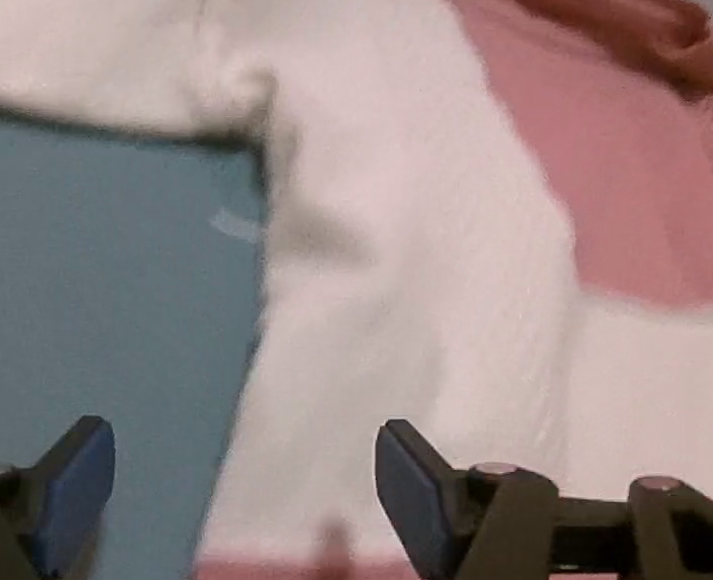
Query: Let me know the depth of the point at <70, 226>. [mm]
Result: 220 millimeters
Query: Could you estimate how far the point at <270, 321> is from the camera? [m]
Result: 0.210 meters
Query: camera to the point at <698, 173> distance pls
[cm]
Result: 39.0 centimeters
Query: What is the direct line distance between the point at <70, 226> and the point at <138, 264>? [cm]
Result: 2.5 centimeters
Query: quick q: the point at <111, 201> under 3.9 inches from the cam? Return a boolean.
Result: false
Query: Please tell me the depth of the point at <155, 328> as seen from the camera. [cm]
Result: 21.3 centimeters
